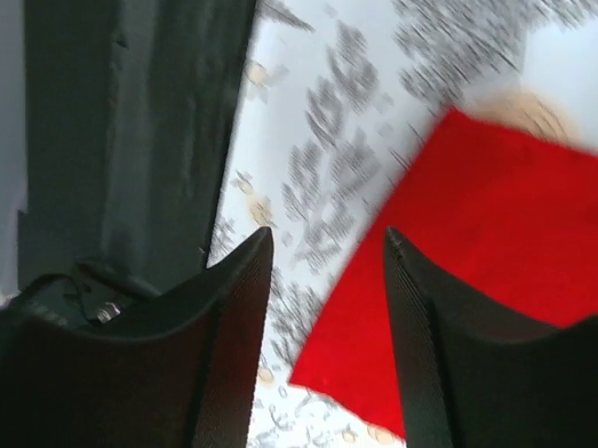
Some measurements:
In gripper-forward terms, how far away is the red cloth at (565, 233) from the tips?
Answer:
approximately 0.9 centimeters
Left or right of the claw is the red cloth?
Answer:
right
